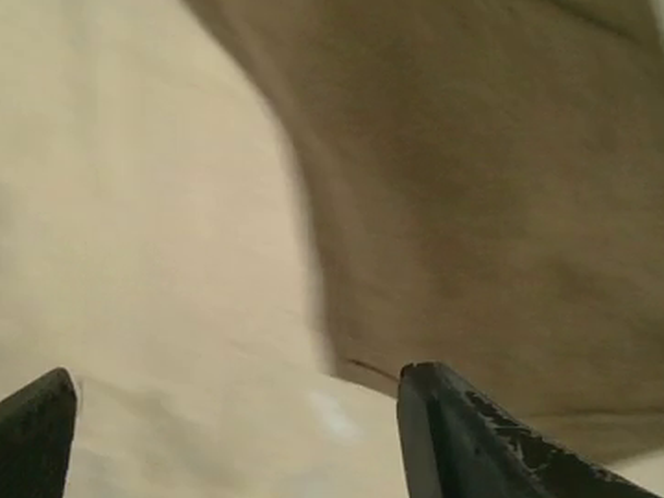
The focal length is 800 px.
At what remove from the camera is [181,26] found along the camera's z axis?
281 millimetres

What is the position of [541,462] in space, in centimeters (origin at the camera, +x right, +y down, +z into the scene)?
(2.5, 2.6, 9.8)

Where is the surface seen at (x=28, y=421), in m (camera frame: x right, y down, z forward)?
(-0.046, 0.026, 0.116)

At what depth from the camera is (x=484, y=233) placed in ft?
0.745

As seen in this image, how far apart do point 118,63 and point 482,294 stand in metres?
0.163

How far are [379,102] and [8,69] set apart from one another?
18.3 cm

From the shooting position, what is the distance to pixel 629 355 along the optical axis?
223mm

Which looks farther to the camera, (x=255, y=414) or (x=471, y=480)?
(x=255, y=414)

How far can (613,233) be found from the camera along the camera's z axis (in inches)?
8.48

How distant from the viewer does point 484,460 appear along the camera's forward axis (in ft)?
0.338

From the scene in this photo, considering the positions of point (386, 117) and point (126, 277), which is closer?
point (386, 117)

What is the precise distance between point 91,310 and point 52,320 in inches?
1.03

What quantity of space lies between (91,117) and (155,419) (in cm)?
13.4

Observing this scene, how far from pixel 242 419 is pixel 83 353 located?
0.085m

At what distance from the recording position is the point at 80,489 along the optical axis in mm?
384

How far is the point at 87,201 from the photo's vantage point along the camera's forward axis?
326 mm

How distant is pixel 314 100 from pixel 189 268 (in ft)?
0.351

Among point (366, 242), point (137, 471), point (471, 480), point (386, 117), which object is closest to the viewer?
point (471, 480)

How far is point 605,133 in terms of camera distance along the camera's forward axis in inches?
8.18

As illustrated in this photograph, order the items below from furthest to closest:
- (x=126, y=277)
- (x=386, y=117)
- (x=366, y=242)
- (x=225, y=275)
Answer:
1. (x=126, y=277)
2. (x=225, y=275)
3. (x=366, y=242)
4. (x=386, y=117)

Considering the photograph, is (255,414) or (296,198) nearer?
(296,198)

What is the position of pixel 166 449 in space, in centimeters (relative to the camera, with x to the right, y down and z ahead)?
(-7.4, 8.9, 34.9)

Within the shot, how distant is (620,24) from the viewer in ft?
0.671
